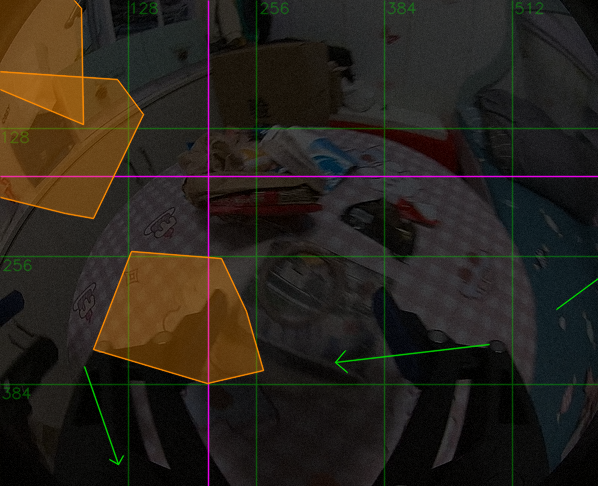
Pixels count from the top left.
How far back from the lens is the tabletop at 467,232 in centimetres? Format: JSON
{"estimate_cm": 21.1}
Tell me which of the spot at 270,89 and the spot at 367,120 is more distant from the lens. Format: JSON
{"estimate": "spot at 367,120"}
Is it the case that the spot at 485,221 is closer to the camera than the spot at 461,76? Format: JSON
{"estimate": true}
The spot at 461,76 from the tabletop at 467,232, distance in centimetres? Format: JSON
{"estimate_cm": 142.2}
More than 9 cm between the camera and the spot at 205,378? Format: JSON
{"estimate": true}
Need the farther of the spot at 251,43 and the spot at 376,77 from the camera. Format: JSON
{"estimate": "spot at 376,77"}
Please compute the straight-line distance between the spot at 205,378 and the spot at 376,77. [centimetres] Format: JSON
{"estimate_cm": 159.5}
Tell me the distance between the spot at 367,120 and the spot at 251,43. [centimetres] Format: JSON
{"estimate_cm": 76.4}
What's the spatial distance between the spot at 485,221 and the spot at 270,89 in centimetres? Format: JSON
{"estimate_cm": 88.2}
